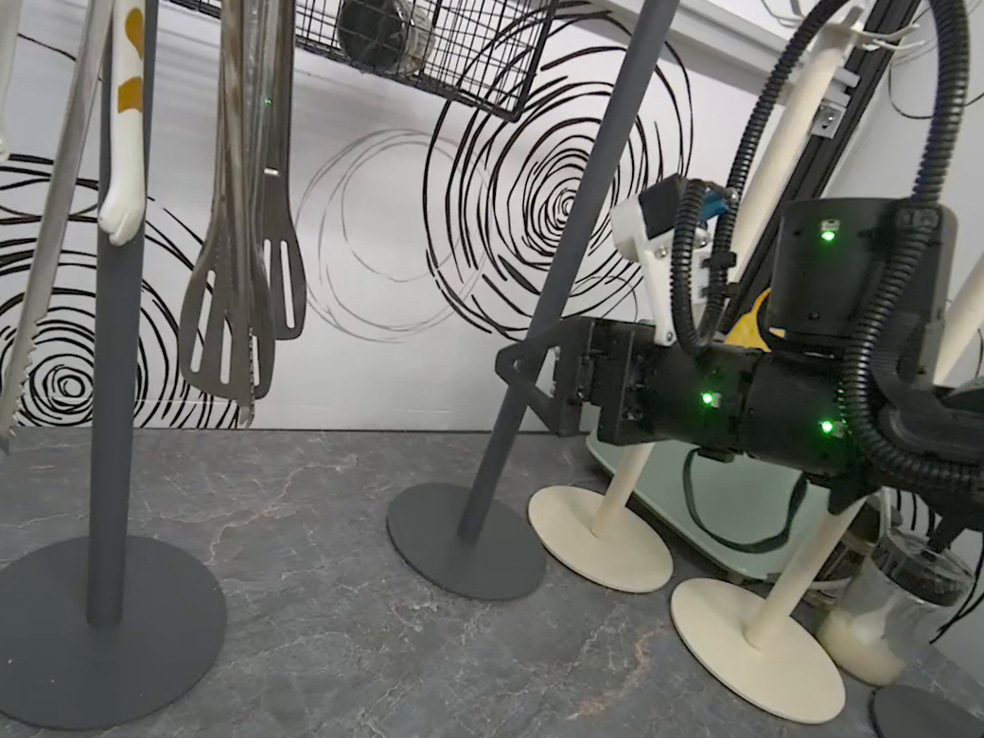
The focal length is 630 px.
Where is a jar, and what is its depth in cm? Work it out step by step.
Location: (905, 591)
Edge pixels: (849, 672), (933, 551)
Size in the image = √((933 − 849)² + (672 − 551)²) = 147 px
True size ≈ 11.5 cm
Distance = focal length × true size ÷ size in the image = 630 × 11.5 ÷ 147 = 49.3 cm
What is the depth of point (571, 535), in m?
0.582
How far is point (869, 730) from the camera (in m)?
0.478
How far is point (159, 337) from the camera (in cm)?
56.2
